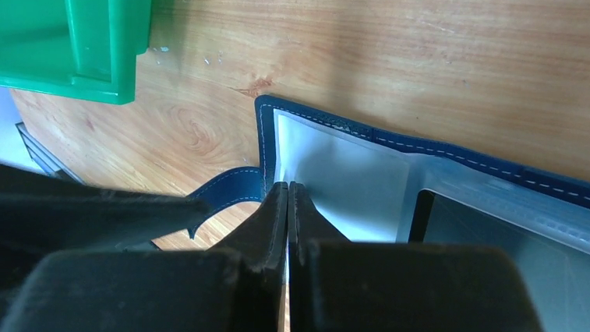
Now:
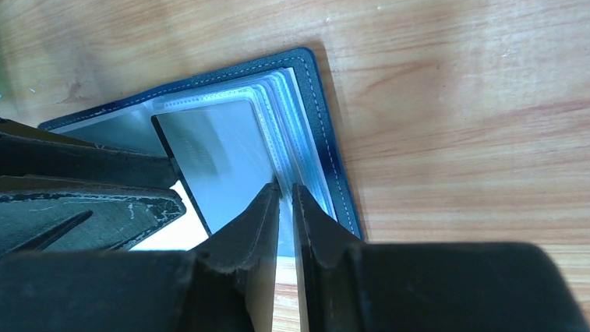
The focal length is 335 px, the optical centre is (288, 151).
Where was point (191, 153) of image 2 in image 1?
hidden
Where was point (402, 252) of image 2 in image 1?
on the gripper
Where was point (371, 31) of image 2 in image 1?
out of view
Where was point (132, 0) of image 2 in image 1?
[419, 19]
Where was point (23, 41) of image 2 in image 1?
[220, 5]
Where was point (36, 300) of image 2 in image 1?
on the gripper
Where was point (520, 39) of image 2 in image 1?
out of view
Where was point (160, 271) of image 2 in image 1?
on the gripper
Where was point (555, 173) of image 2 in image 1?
out of view
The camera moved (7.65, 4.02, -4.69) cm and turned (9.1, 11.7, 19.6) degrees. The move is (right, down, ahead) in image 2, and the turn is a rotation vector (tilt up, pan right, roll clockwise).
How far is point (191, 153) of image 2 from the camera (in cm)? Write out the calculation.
In image 1: hidden, so can't triangulate
Estimated depth ≈ 16.4 cm
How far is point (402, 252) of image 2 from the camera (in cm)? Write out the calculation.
In image 1: it moves with the camera, so can't triangulate
Estimated depth ≈ 3.4 cm
